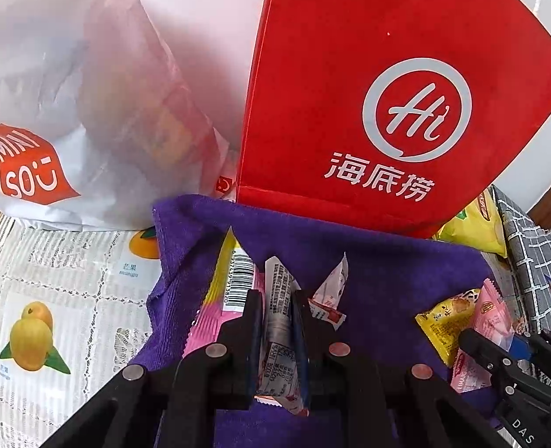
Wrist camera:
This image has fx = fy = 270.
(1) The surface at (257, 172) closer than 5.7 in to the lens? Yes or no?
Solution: no
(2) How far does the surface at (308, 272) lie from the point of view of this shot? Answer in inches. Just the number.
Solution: 9.2
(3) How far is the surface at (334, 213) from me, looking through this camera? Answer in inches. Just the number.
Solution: 9.3
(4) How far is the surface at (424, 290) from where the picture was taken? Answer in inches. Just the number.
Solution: 9.7
